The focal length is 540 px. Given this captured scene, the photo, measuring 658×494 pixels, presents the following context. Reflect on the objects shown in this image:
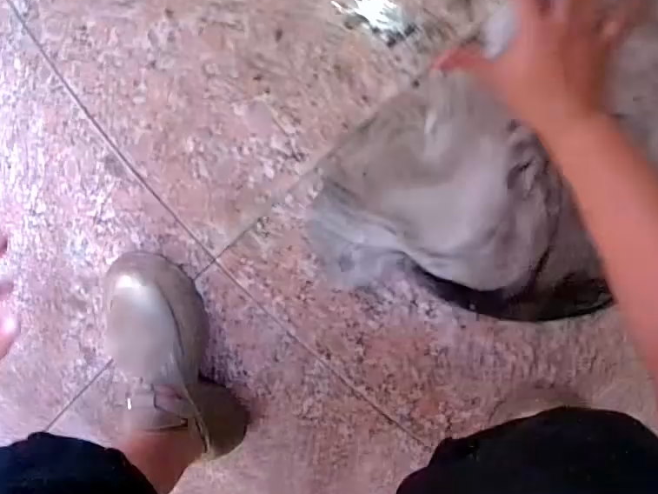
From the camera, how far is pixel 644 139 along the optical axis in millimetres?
360

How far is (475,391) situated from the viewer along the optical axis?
1.671 ft

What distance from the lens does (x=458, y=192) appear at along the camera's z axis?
1.326ft

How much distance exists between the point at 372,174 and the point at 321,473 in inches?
15.32

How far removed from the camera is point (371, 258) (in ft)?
1.471

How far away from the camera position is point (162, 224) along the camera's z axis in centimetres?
49.6

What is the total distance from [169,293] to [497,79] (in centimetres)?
34.4

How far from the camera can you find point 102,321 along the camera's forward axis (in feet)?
1.882

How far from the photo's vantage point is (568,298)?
43.9 centimetres

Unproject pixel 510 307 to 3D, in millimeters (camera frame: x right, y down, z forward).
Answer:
(159, 56, 454)

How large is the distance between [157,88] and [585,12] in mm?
353

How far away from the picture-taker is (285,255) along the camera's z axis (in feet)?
1.571

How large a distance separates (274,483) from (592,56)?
602mm

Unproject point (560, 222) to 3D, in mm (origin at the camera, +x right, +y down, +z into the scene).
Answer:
(186, -17, 402)

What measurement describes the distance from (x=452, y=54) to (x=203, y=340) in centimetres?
36.7

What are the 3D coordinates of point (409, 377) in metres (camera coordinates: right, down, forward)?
(0.076, 0.130, 0.516)

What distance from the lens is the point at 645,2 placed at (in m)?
0.317
